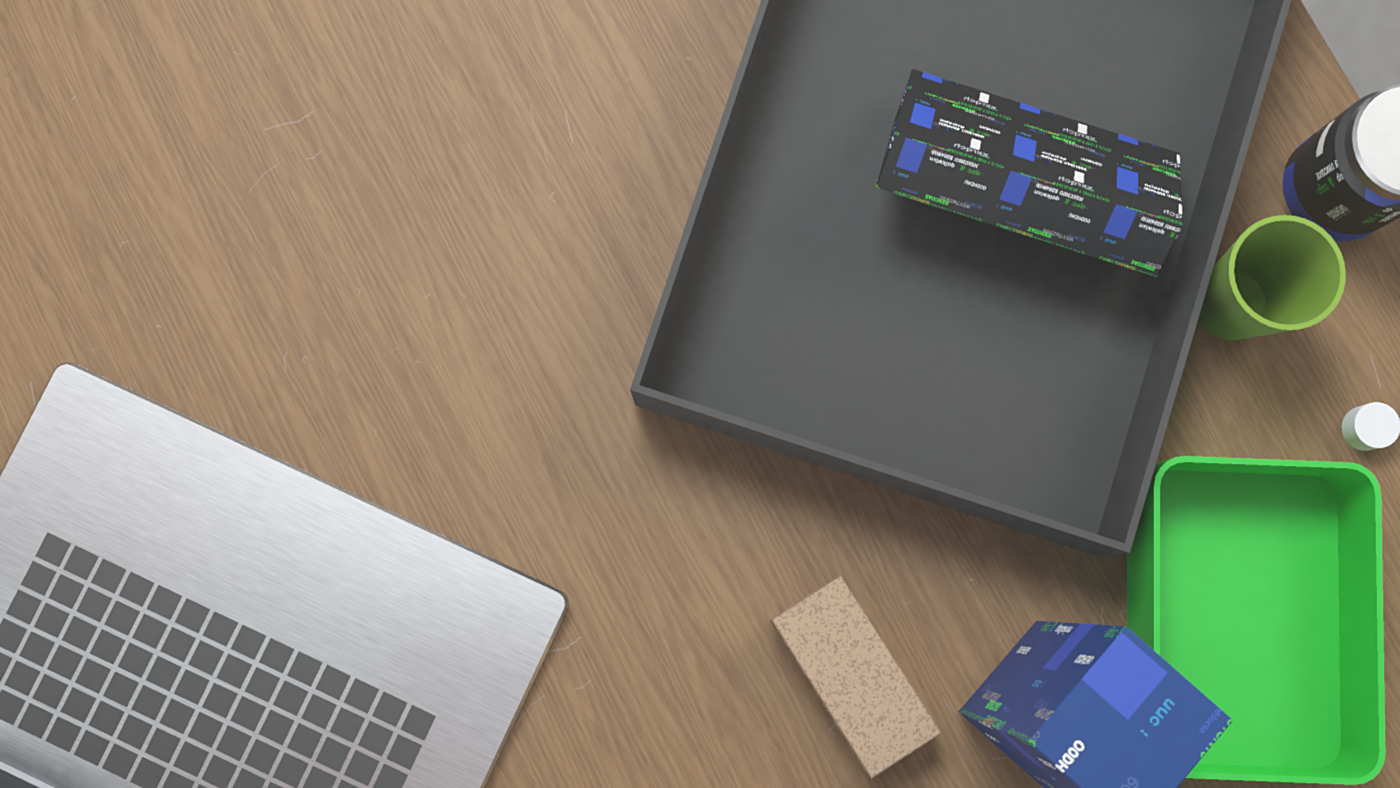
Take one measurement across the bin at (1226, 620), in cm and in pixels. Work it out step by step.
Actual size ~ 14.3 cm
Opposite edges: (1127, 620), (1382, 620)
Size in pixels = 1382 - 1127 = 255 px
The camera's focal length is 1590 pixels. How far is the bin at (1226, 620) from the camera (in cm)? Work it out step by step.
Depth = focal length * actual size / size in pixels = 1590 * 14.3 / 255 = 89.2 cm
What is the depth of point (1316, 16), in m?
1.571
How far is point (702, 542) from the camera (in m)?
0.979
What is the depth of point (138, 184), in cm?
100.8
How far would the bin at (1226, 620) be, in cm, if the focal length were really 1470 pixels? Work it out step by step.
Depth = focal length * actual size / size in pixels = 1470 * 14.3 / 255 = 82.4 cm
